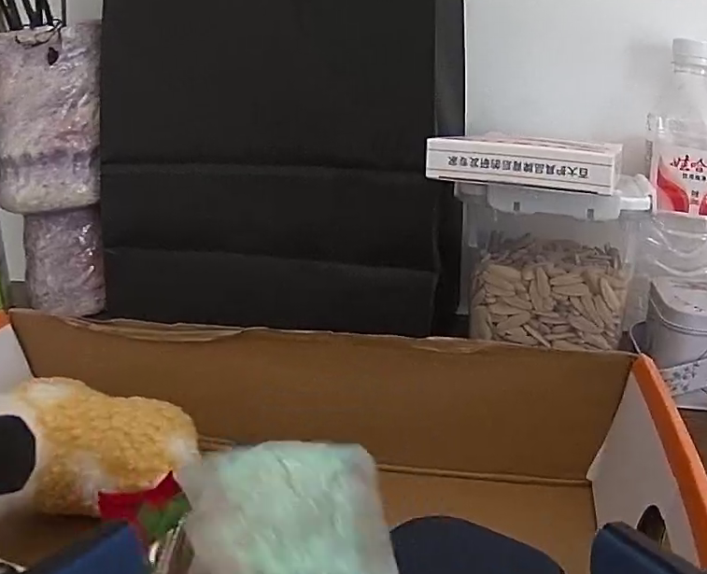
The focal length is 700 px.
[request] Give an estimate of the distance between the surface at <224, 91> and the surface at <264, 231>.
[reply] Approximately 10.0 cm.
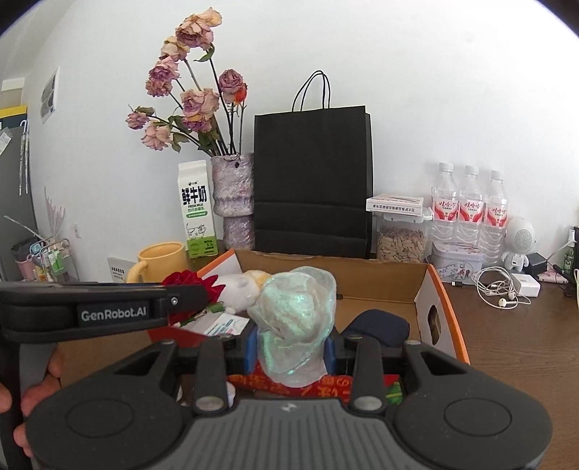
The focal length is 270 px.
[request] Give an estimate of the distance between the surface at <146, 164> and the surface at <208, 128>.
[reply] Approximately 48.0 cm.
